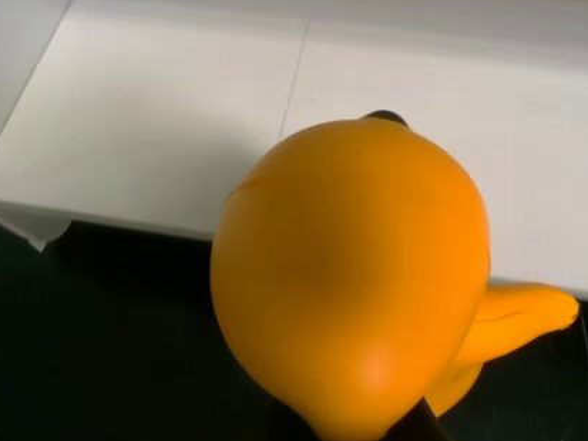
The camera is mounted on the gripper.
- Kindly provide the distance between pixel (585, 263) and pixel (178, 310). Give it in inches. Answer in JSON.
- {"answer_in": 9.7}
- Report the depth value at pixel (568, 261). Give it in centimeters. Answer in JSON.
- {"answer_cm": 21.3}
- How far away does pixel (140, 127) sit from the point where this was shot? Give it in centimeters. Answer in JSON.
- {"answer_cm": 26.5}
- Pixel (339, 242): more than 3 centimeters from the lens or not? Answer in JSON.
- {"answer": true}
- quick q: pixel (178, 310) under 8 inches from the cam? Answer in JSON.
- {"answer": false}
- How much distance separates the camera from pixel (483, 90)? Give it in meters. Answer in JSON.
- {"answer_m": 0.257}
